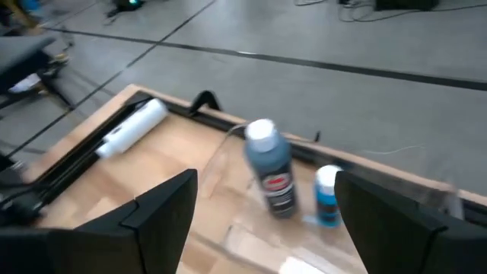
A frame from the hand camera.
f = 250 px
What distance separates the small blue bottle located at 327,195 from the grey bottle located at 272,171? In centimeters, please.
About 6.8 cm, straight-line.
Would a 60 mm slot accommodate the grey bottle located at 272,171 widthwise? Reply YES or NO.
YES
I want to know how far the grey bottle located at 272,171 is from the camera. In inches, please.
The depth is 10.6 in.
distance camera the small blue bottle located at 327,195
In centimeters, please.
Depth: 27.4 cm.
